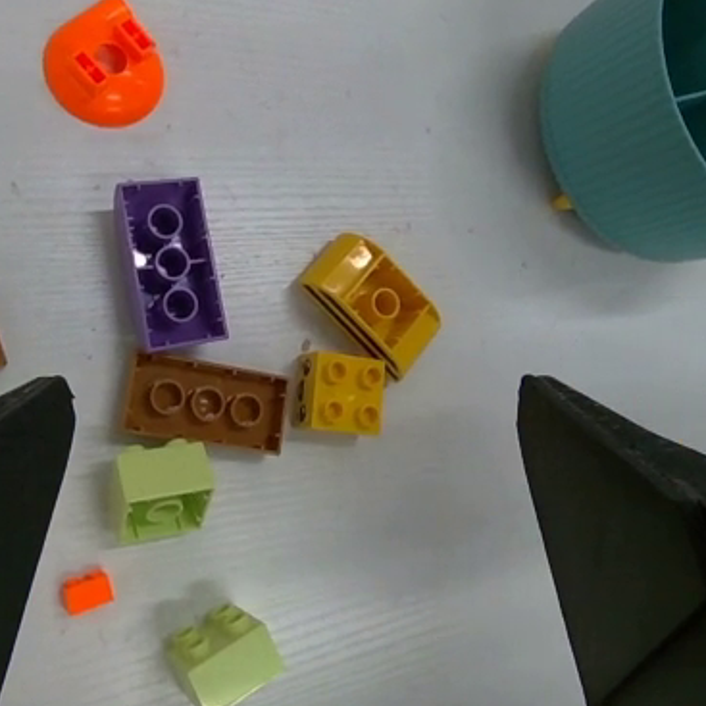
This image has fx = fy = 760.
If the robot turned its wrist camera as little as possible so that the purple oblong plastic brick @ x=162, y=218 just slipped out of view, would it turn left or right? right
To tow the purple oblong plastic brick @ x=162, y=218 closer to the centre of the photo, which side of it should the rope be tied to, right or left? right
